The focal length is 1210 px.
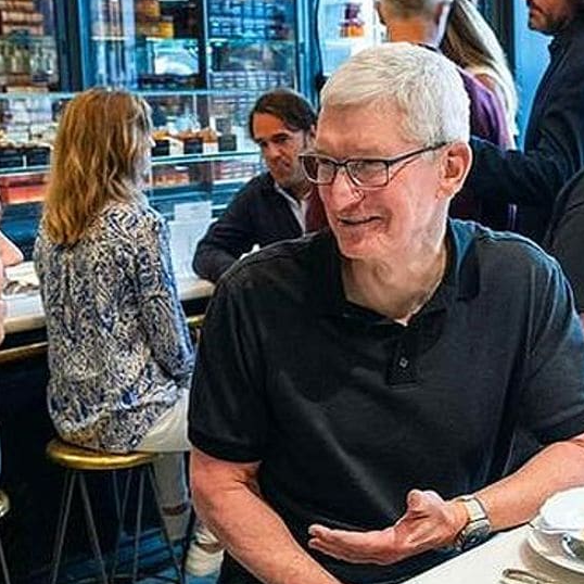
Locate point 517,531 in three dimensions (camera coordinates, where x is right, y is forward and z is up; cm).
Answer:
(31, 166, -33)

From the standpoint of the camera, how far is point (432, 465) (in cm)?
185

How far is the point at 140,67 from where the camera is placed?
5946mm

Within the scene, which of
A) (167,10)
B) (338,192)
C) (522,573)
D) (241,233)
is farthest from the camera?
(167,10)

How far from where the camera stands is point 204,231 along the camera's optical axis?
503 cm

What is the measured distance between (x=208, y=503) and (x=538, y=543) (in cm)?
54

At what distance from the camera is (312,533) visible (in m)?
1.73

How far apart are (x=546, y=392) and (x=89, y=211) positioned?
1664mm

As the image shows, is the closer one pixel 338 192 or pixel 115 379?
pixel 338 192

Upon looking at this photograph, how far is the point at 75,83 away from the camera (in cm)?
558

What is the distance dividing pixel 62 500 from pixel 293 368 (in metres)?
1.92

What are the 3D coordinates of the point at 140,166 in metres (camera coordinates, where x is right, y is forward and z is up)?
(-0.41, 3.34, 0.34)

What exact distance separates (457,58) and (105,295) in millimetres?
1229

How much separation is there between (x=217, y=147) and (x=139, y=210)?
2.78m

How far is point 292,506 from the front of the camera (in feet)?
6.15

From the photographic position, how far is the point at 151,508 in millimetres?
3917

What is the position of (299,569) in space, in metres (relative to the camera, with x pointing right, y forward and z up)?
(0.01, 1.74, -0.40)

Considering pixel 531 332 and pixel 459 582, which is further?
pixel 531 332

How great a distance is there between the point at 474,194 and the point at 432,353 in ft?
4.97

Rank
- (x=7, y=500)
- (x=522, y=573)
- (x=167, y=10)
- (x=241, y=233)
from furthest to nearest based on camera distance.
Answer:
(x=167, y=10) → (x=241, y=233) → (x=7, y=500) → (x=522, y=573)

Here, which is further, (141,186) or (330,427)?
(141,186)

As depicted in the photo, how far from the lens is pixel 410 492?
1769 mm

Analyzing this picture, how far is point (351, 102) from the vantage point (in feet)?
5.90
